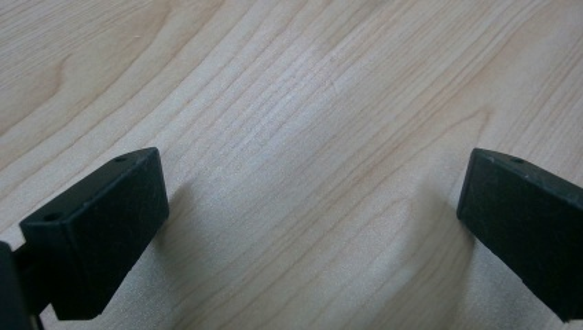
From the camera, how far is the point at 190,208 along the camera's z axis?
3.78 inches

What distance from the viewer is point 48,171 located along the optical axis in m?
0.099

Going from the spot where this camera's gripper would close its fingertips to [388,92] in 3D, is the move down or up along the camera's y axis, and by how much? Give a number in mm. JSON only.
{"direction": "up", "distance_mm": 29}

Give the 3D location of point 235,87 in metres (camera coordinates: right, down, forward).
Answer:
(-0.021, -0.029, 0.112)

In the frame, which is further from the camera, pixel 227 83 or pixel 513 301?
pixel 227 83

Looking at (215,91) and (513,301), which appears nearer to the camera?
(513,301)

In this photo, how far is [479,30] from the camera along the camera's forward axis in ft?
0.412

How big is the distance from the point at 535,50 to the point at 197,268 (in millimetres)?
155

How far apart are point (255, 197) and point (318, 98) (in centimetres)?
4.4

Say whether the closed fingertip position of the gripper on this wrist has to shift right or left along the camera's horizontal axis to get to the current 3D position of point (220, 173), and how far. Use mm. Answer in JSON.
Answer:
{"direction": "left", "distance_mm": 34}

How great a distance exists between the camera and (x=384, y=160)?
0.338ft

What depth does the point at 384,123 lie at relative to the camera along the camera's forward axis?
0.355ft

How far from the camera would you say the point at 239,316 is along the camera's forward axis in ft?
0.281

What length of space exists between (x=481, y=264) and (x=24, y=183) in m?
0.150

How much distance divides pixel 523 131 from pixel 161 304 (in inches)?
5.32

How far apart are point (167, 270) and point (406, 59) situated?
0.378 feet

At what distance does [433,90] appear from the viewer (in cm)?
11.4

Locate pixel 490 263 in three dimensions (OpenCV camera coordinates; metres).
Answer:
(0.062, 0.031, 0.093)

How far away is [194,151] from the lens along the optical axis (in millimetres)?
103

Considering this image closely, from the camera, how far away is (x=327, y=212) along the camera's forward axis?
0.096 m

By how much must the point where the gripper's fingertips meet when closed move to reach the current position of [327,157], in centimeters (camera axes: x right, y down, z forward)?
(0.3, -0.5, -0.8)

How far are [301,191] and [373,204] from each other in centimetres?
2.4

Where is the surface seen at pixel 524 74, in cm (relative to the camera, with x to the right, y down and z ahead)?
(9.3, -3.6, 11.8)

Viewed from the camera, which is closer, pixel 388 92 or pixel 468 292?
pixel 468 292

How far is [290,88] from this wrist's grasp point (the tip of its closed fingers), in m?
0.032
